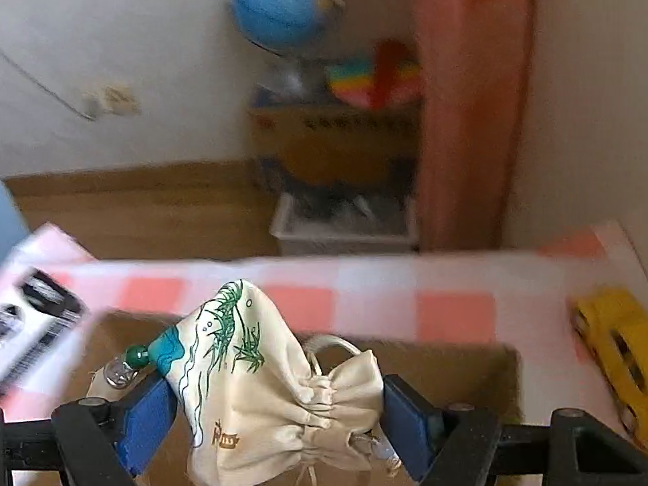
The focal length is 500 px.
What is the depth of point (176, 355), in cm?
12.9
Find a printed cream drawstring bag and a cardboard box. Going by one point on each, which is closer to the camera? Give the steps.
Printed cream drawstring bag: pixel (263, 412), depth ≈ 13.1 cm
Cardboard box: pixel (319, 144), depth ≈ 94.2 cm
Compare the depths: 13.1 < 94.2
Closer: printed cream drawstring bag
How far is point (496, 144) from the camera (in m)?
0.691
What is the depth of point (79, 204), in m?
1.416
